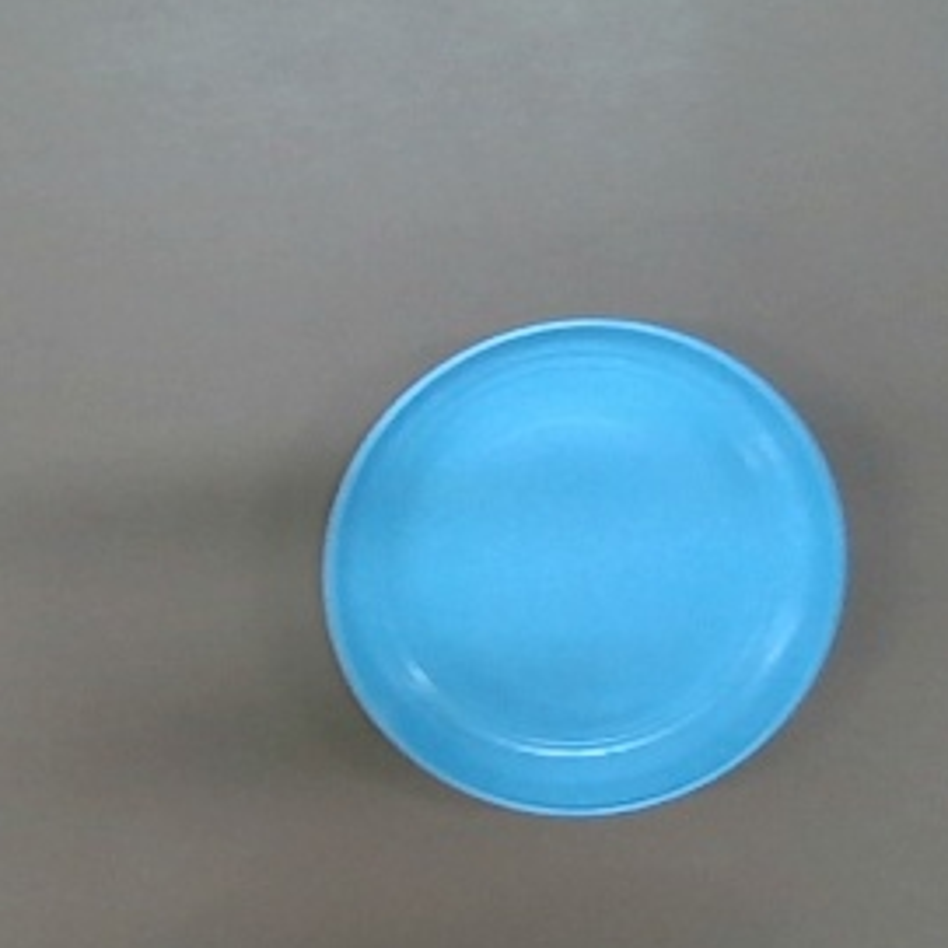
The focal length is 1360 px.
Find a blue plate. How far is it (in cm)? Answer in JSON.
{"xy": [585, 540], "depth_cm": 53.6}
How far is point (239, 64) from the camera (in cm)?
49.7
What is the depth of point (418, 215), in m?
0.509
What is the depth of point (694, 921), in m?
0.583
